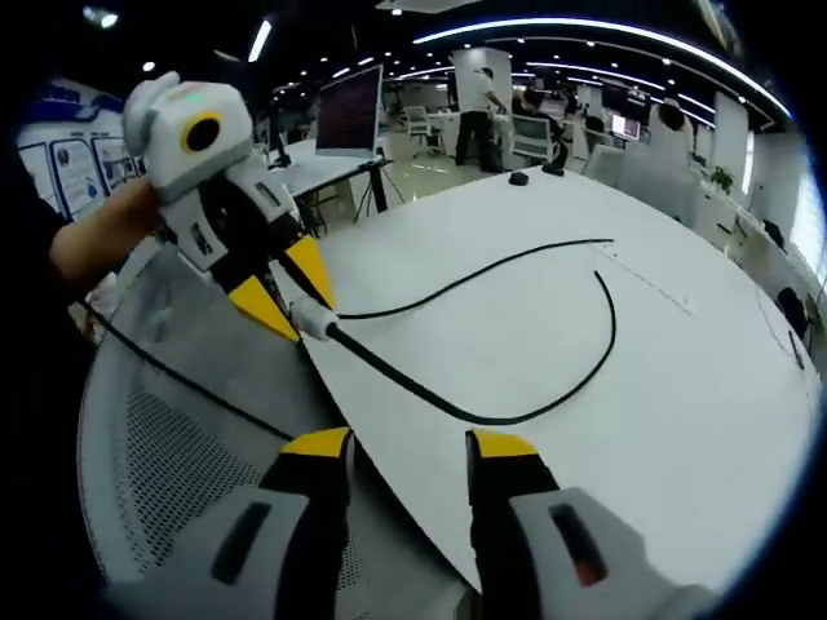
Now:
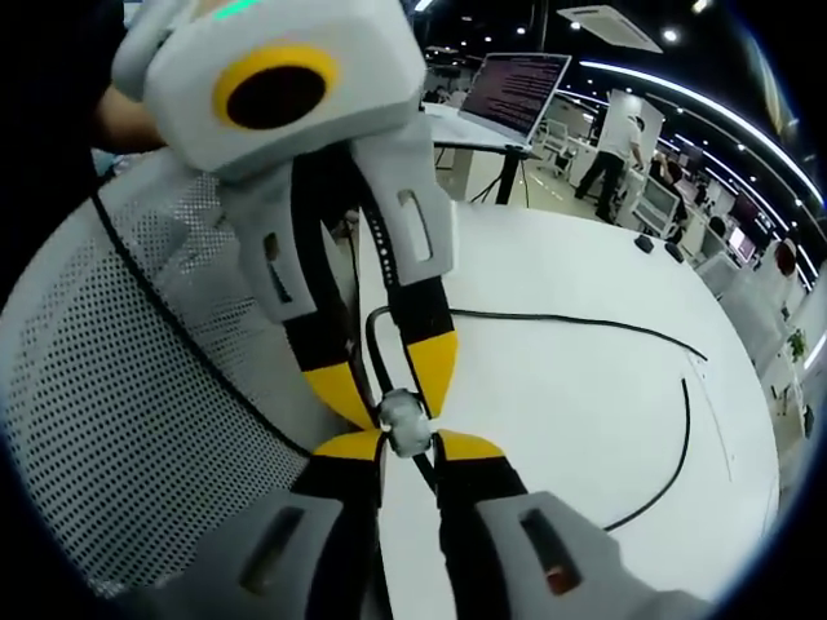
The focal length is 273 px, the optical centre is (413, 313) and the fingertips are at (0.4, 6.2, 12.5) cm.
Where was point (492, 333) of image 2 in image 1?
[410, 316]
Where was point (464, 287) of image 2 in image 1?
[375, 293]
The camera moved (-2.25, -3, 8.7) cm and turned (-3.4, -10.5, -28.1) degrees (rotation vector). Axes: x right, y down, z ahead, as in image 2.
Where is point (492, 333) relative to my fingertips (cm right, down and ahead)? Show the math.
In image 1: (410, 316)
Lens distortion: too large to triangulate
Depth: about 30.1 cm
Right of the camera: about 9.1 cm
Down from the camera: about 2.4 cm
From the fingertips = (right, down, depth) - fingertips = (9.1, 2.4, 30.1) - (0.4, 6.2, 12.5) = (8.7, -3.8, 17.6) cm
If I closed now, would that point be between the fingertips? no
